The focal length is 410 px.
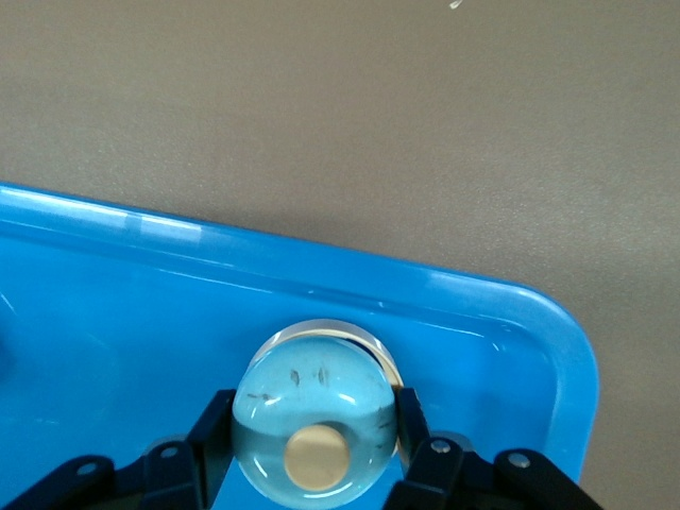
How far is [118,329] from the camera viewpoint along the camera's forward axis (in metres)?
0.175

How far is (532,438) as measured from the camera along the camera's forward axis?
0.474 ft

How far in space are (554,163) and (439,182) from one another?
0.046 metres

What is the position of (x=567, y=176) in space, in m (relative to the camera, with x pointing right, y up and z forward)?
(0.090, 0.032, 0.163)

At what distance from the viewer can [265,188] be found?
0.560 feet

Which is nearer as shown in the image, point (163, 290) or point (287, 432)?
point (287, 432)

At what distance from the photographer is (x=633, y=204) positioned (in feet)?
0.532

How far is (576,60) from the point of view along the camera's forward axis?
0.526 ft

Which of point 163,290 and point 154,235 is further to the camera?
point 163,290

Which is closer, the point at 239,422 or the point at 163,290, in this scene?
the point at 239,422

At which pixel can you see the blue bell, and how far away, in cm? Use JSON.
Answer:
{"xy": [315, 388], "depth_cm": 12.7}

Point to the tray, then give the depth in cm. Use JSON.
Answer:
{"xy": [128, 308], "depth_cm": 17.4}

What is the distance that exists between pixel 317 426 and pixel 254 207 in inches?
3.61

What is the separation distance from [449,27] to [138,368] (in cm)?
19.2

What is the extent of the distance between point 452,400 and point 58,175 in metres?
0.192

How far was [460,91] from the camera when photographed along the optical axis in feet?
0.537

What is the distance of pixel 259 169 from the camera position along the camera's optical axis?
170 millimetres

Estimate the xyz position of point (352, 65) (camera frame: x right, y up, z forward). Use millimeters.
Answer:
(4, 77, 166)

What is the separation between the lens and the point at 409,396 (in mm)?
145
